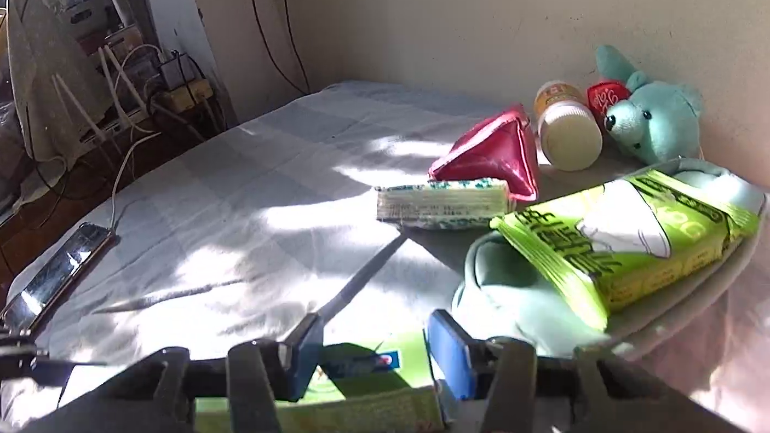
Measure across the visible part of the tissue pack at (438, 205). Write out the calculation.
Real size ≈ 8.0 cm
Edge pixels: (376, 209), (514, 201)
Size in the image = √((514 − 376)² + (209 − 201)²) = 138 px
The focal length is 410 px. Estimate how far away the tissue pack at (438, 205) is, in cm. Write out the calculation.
Distance from the camera = focal length × real size ÷ size in the image = 410 × 8.0 ÷ 138 = 23.8 cm
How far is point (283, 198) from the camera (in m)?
0.351
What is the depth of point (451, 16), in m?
0.420
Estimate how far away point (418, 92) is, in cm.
51.5
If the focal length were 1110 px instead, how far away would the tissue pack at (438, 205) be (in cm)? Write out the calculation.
Distance from the camera = focal length × real size ÷ size in the image = 1110 × 8.0 ÷ 138 = 64.3 cm
